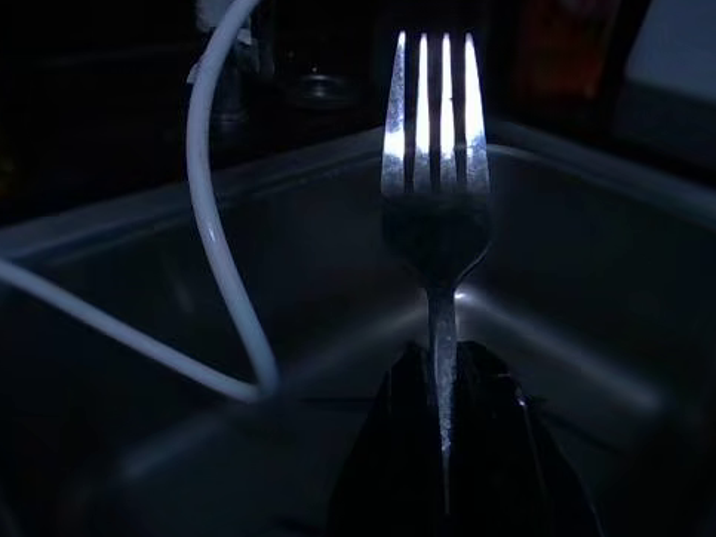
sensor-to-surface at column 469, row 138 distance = 13 cm
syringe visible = nope
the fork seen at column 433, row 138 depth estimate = 13 cm
